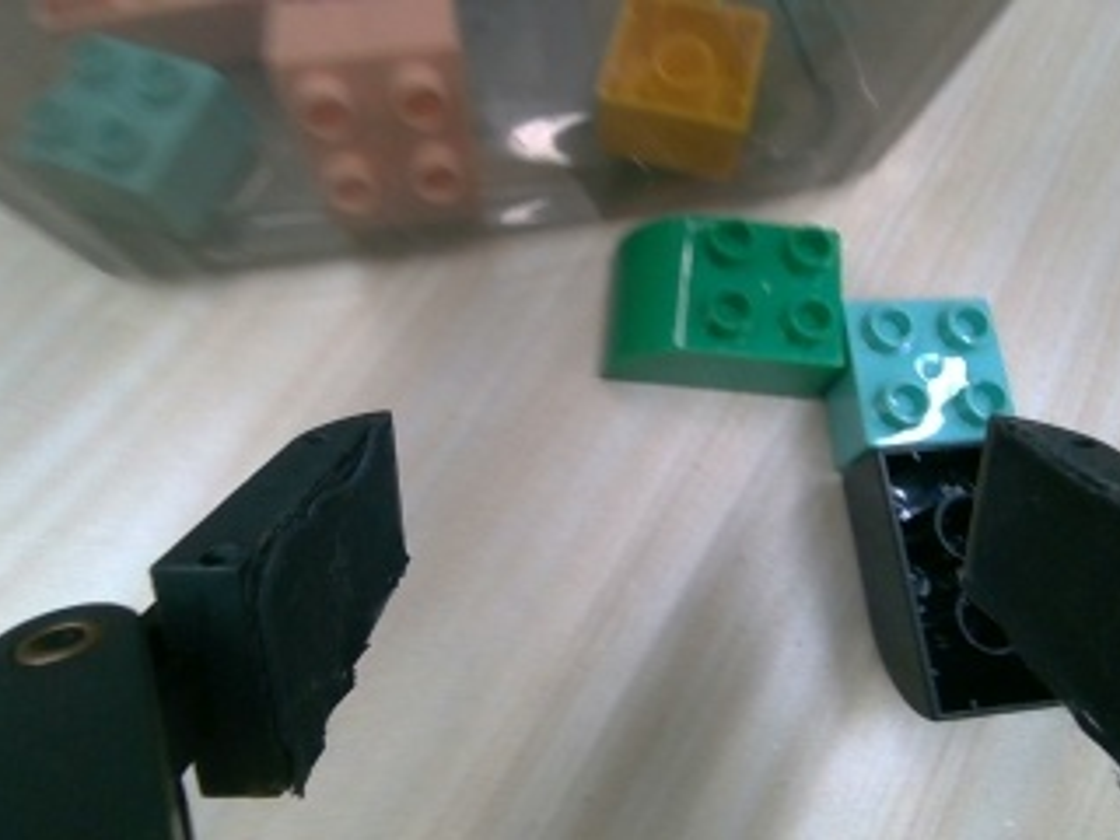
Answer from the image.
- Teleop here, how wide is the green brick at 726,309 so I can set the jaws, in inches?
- 1.4 in
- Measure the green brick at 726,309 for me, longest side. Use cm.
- 4.9 cm
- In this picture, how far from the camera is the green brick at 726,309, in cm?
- 15.4 cm
